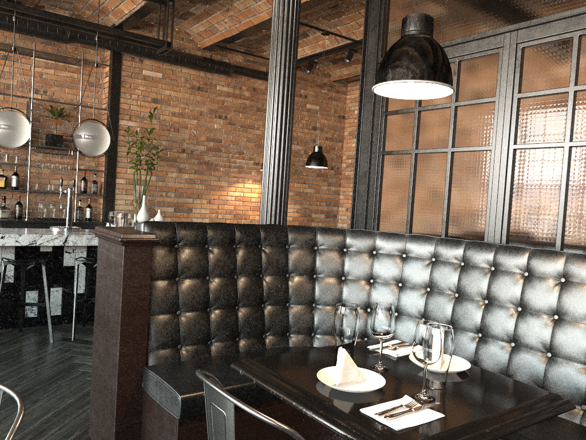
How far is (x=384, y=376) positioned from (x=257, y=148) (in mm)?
6633

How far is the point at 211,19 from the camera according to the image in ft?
21.8

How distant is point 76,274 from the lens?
462 cm

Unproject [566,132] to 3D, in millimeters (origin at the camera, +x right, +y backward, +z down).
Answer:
(1500, -2780, -478)

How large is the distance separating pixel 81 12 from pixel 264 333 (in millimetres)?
5759

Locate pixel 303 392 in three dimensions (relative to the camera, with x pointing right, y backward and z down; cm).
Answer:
(3, -163, 55)

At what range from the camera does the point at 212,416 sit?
141cm

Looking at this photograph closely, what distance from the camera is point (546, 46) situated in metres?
2.90

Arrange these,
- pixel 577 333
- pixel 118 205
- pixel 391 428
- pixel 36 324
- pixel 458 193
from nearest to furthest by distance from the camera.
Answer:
pixel 391 428 → pixel 577 333 → pixel 458 193 → pixel 36 324 → pixel 118 205

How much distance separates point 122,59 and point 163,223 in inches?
195

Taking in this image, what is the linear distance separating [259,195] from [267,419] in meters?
7.09

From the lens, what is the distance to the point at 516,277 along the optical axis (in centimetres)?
251

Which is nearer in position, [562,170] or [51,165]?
[562,170]

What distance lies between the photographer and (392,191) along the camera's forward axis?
3.81 metres

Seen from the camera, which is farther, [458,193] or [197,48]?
[197,48]

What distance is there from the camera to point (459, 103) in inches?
132

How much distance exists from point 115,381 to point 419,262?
175 centimetres

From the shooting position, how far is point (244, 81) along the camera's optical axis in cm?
793

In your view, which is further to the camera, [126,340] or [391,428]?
[126,340]

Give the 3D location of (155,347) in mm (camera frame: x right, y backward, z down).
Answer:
(-694, -2560, 642)

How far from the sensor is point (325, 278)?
10.2ft

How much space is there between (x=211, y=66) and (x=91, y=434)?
18.6ft

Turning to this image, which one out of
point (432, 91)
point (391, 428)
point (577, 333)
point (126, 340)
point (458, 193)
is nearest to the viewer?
point (391, 428)
